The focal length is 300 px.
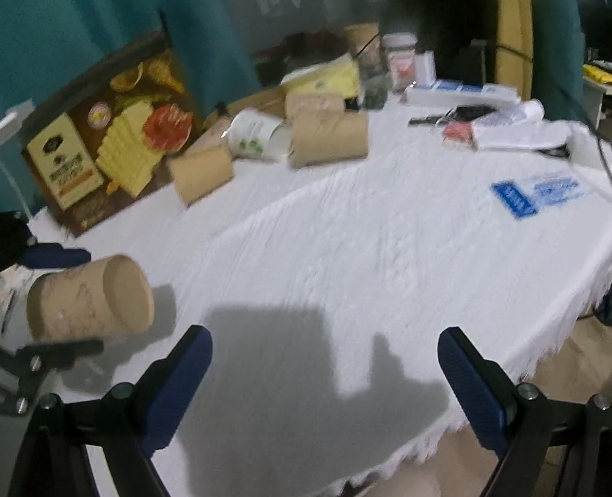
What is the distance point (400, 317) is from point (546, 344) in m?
0.136

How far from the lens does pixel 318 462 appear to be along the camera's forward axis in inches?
5.48

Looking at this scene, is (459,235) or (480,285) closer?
(480,285)

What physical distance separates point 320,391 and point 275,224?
17.8 centimetres

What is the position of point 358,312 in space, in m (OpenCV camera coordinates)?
(0.036, 0.045, 0.205)

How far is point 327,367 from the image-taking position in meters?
0.182

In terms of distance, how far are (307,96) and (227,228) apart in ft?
0.774

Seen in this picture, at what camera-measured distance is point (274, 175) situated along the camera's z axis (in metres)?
0.381

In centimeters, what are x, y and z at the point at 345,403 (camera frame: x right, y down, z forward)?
(2.2, 9.3, 16.2)

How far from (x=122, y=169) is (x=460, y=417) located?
1.825 feet

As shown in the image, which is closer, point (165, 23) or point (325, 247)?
point (325, 247)

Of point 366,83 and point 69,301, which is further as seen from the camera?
point 366,83

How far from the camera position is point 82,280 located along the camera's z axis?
0.453 feet

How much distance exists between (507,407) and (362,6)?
127.8 centimetres

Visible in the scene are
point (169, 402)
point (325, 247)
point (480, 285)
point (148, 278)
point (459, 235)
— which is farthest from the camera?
point (148, 278)

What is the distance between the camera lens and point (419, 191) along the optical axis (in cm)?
27.7

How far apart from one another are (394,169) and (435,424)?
0.260 m

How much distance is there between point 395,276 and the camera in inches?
8.54

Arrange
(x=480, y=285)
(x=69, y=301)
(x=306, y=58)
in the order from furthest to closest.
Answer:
(x=306, y=58) → (x=480, y=285) → (x=69, y=301)

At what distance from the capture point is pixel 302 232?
28.3 centimetres

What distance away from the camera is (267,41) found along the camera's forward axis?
74.9cm

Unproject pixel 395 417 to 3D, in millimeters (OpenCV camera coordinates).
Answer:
(50, 98, 147)

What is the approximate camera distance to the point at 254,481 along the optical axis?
0.137 meters
